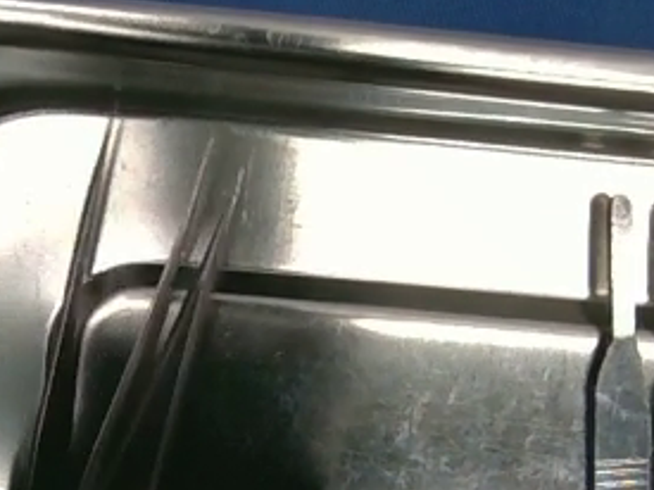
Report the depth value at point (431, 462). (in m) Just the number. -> 0.158
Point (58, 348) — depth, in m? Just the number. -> 0.147
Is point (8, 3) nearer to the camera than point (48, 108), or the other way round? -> point (8, 3)
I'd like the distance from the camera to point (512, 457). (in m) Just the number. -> 0.160
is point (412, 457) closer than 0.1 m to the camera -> no
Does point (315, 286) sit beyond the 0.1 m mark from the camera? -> yes
